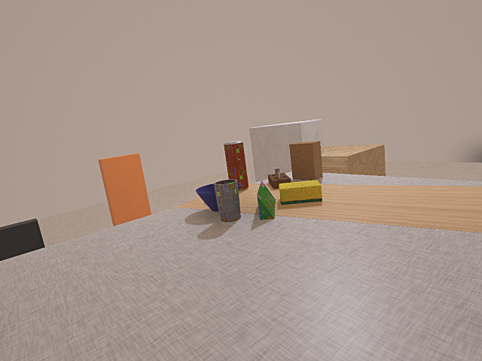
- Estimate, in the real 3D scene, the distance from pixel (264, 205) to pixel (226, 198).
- about 2.8 inches
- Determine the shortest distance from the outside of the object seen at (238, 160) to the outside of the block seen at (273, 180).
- about 2.4 inches
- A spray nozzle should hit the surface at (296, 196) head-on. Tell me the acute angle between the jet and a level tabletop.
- about 2 degrees
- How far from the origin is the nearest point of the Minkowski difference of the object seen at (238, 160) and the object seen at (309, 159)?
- about 5.4 inches
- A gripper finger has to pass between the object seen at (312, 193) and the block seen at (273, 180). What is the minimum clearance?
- about 3.7 inches
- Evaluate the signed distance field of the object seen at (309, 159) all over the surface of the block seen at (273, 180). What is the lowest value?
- about 0.9 inches
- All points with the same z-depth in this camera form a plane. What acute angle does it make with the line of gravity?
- about 11 degrees
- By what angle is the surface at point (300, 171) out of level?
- about 90 degrees
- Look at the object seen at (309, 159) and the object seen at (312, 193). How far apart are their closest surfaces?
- about 5.9 inches
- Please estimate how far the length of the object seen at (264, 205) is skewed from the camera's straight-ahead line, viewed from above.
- about 9 degrees
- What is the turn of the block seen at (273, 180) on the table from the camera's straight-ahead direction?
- about 1 degree
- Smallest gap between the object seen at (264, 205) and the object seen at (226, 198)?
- about 1.5 inches
